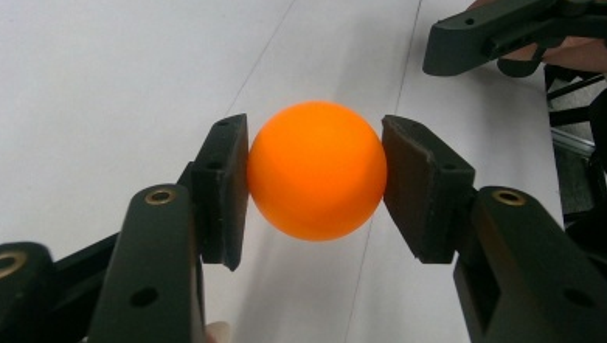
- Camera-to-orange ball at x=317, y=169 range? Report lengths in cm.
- 7.8 cm.
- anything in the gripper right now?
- Yes, it's holding an orange ball between its jaws.
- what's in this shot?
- A black two-jaw gripper holds a smooth orange ball over a pale flat surface, with another dark mechanical part at the top right.
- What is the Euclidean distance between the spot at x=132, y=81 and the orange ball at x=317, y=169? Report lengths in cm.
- 15.3 cm.
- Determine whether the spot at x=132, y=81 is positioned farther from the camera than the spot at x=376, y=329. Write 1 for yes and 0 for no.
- 1
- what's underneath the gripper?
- A pale, flat surface with thin lines across it is under the gripper.
